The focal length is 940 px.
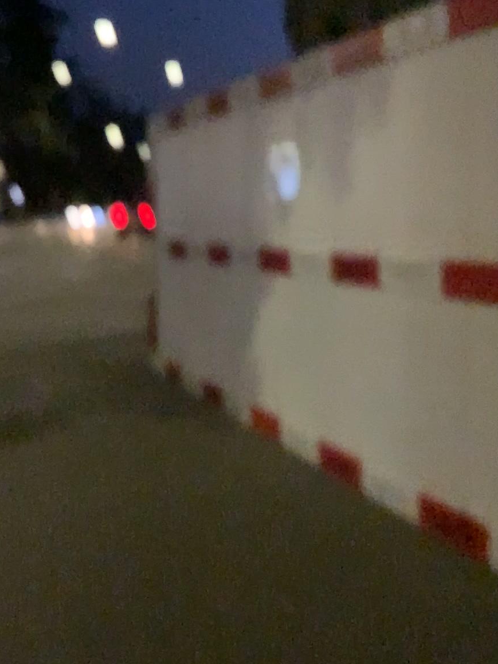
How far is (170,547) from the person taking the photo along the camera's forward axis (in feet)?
12.5

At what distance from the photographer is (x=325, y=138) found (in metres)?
4.71

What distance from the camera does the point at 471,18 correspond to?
343 centimetres

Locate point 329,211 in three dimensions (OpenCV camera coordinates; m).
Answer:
(0.40, -0.60, 4.67)

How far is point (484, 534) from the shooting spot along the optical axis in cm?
354

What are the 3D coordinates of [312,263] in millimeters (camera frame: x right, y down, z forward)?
(330, -357, 4869)

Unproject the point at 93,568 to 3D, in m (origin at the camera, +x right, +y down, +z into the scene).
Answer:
(-0.59, 0.90, 3.57)

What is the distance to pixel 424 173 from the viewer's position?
3.82 m

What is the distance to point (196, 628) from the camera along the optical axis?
3044 millimetres

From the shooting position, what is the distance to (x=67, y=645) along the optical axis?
2.92 metres

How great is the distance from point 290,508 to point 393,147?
169 centimetres

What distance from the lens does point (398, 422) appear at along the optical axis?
411 cm

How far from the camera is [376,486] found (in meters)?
4.31
